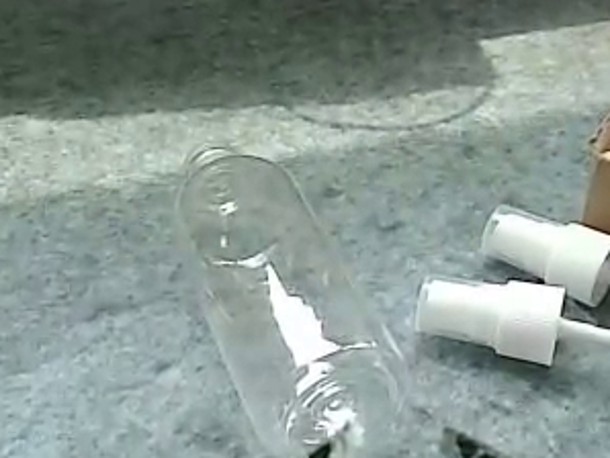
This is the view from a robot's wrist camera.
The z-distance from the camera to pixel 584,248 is 0.273 m.
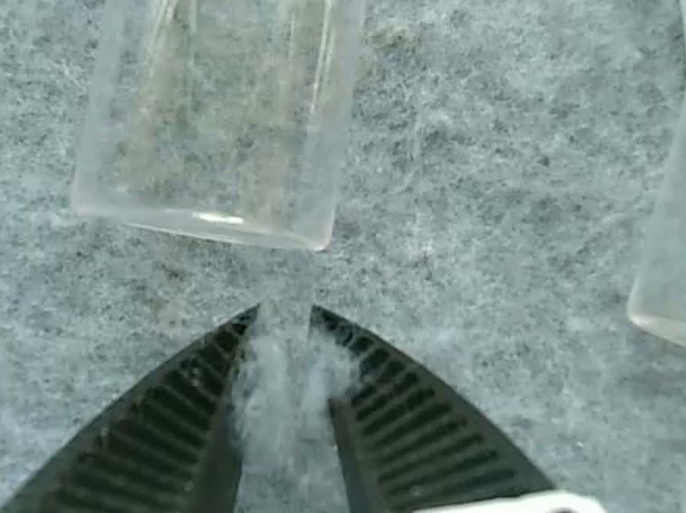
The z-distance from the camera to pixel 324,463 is 0.133 m.
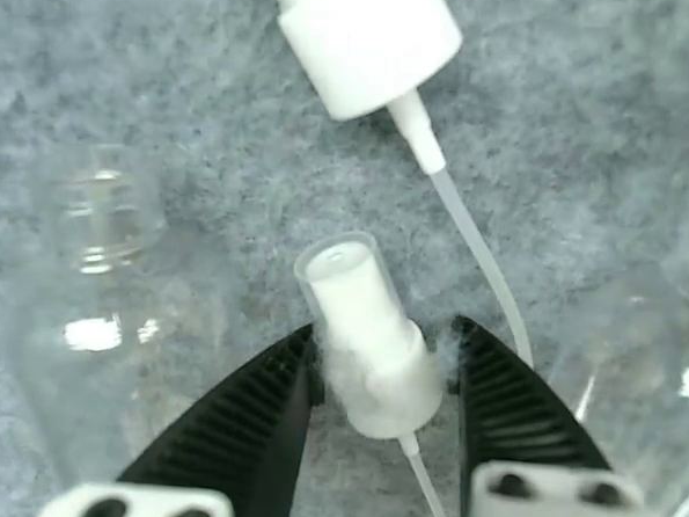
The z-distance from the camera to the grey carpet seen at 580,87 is 0.093 m.
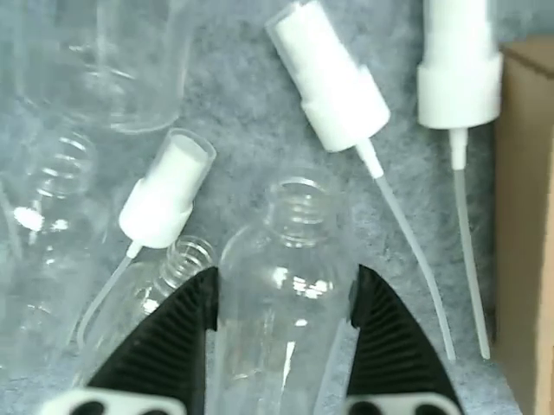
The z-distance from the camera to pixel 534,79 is 0.095 m.
